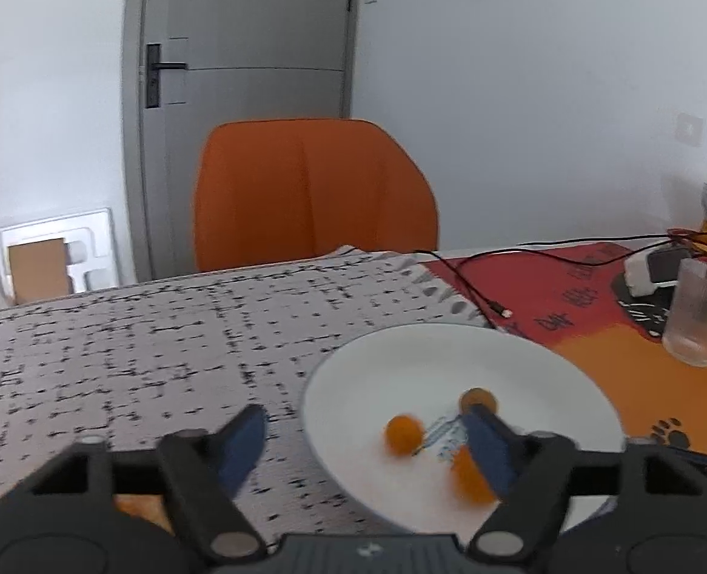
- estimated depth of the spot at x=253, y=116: 1.585 m
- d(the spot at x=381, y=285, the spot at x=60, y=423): 0.348 m
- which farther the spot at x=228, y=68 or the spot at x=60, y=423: the spot at x=228, y=68
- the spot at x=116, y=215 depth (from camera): 1.500 m
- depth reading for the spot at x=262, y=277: 0.505 m
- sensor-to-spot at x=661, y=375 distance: 0.371 m
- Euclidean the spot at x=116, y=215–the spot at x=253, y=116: 0.632 m
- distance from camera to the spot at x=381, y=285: 0.494 m
